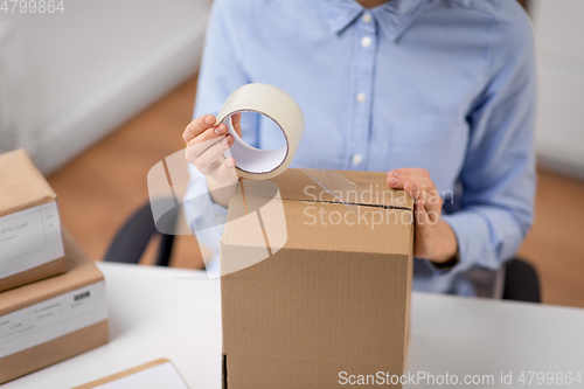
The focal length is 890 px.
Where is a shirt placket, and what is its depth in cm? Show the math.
Location: (362, 90)
Endpoints: (359, 169), (367, 12)
Size in pixels = sqrt((367 - 359)^2 + (169 - 12)^2) = 157 px
Physical size: about 19.7 cm
Distance = focal length * physical size / size in pixels = 890 * 19.7 / 157 = 111.7 cm
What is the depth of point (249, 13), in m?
1.146
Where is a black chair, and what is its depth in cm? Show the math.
Location: (146, 230)
Endpoints: (115, 237), (539, 286)
Size in pixels = sqrt((539 - 115)^2 + (286 - 237)^2) = 427 px
Physical size: about 58.4 cm
Distance = focal length * physical size / size in pixels = 890 * 58.4 / 427 = 121.7 cm
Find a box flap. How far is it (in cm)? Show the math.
Location: (315, 220)
Endpoints: (229, 217), (411, 217)
Size in pixels = 411 - 229 = 182 px
Physical size: about 17.8 cm
Distance = focal length * physical size / size in pixels = 890 * 17.8 / 182 = 87.0 cm
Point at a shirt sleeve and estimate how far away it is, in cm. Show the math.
Location: (499, 152)
Endpoints: (485, 266), (518, 7)
Size in pixels = sqrt((518 - 485)^2 + (266 - 7)^2) = 261 px
Physical size: about 33.4 cm
Distance = focal length * physical size / size in pixels = 890 * 33.4 / 261 = 113.9 cm
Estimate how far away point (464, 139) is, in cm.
114.2
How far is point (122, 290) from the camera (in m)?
1.107
